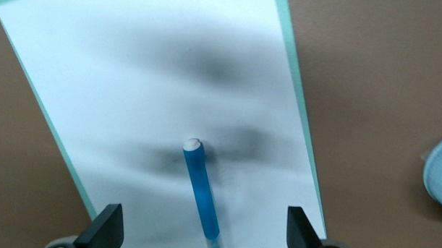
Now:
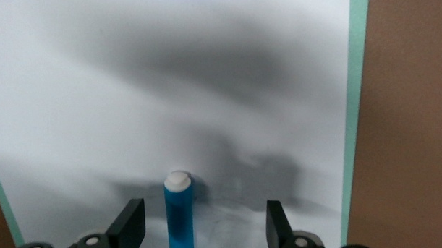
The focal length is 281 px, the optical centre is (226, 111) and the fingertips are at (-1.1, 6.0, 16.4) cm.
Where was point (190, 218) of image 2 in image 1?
[204, 170]
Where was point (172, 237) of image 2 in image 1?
[194, 182]
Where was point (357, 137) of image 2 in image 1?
[307, 112]
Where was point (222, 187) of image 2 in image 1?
[222, 147]
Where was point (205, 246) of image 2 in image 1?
[219, 189]
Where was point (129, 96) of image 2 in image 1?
[150, 90]
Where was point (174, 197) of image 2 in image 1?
[190, 154]
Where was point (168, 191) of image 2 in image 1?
[186, 150]
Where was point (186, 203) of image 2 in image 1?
[200, 159]
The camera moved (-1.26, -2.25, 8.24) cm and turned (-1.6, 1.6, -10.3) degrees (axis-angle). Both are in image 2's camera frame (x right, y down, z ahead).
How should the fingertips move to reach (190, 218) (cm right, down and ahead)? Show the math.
Match in image 1: (204, 170)
Lens distortion: small
Without the rotation = (204, 170) rotated by (1.6, -1.6, 10.3) degrees = (187, 156)
Parallax in y = 156 − 218 = -62 px
Pixels from centre = 156 − 111 = 45 px
Depth = (focal length × move down − pixels from centre × move ahead) / parallax = (281 × (-2.25) − 45 × 8.24) / (-62) = (-632.25 − 370.8) / (-62) = -1003.05 / (-62) = 16.2 cm
Right of the camera = (x − centre x) × depth / focal length = (190 − 226) × 16.2 / 281 = -2.1 cm
Down from the camera = (y − centre y) × depth / focal length = (218 − 111) × 16.2 / 281 = 6.2 cm
Offset = (right, down, depth) − fingertips = (-2.1, 6.2, 16.2) − (-1.1, 6.0, 16.4) = (-1.0, 0.2, -0.2) cm
Would the fingertips close on that exact spot? yes
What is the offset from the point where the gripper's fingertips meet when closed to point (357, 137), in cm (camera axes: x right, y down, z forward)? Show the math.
Match in image 1: (307, 112)
Lens distortion: small
Without the rotation = (307, 112) rotated by (1.6, -1.6, 10.3) degrees = (298, 118)
Parallax in x = 298 − 357 = -59 px
Pixels from centre = 298 − 226 = 72 px
Depth = (focal length × move right − pixels from centre × move ahead) / parallax = (281 × (-1.26) − 72 × 8.24) / (-59) = (-354.06 − 593.28) / (-59) = -947.34 / (-59) = 16.1 cm
Right of the camera = (x − centre x) × depth / focal length = (357 − 226) × 16.1 / 281 = 7.5 cm
Down from the camera = (y − centre y) × depth / focal length = (137 − 111) × 16.1 / 281 = 1.5 cm
Offset = (right, down, depth) − fingertips = (7.5, 1.5, 16.1) − (-1.1, 6.0, 16.4) = (8.6, -4.5, -0.3) cm
Would the fingertips close on that exact spot? no
